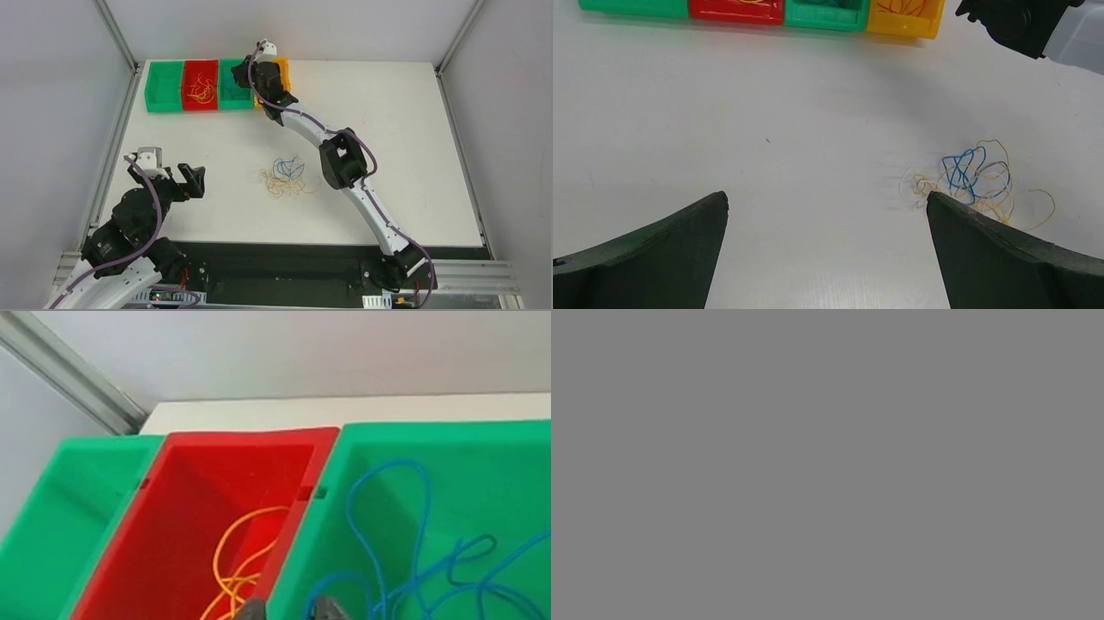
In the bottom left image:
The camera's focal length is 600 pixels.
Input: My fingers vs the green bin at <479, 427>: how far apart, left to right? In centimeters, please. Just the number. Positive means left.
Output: -6.7
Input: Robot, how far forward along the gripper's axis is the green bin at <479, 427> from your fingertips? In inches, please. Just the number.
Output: 3.4
